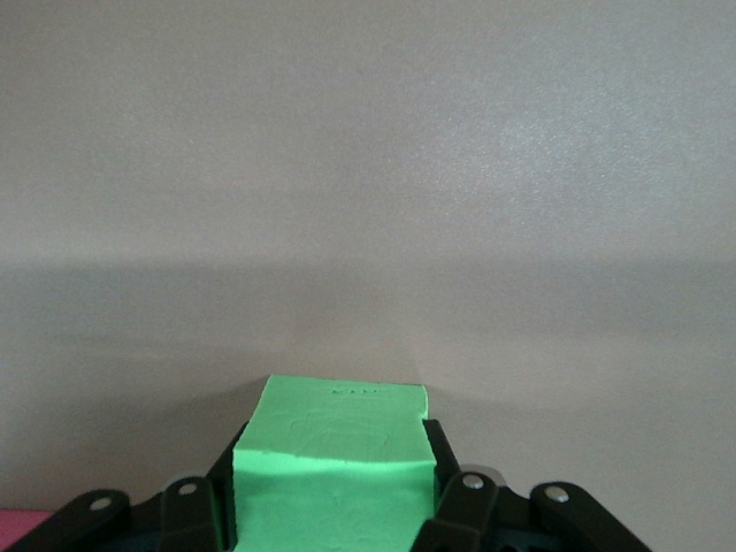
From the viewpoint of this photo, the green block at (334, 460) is 11.9 cm away.
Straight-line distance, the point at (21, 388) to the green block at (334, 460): 14.1 cm.
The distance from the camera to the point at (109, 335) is 17.3 cm.
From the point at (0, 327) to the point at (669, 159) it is 26.6 cm.
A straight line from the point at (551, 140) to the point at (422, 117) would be 5.0 cm long.
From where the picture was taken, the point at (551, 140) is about 16.7 cm away.
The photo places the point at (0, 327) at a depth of 17.1 cm.
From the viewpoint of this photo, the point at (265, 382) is 17.7 cm away.
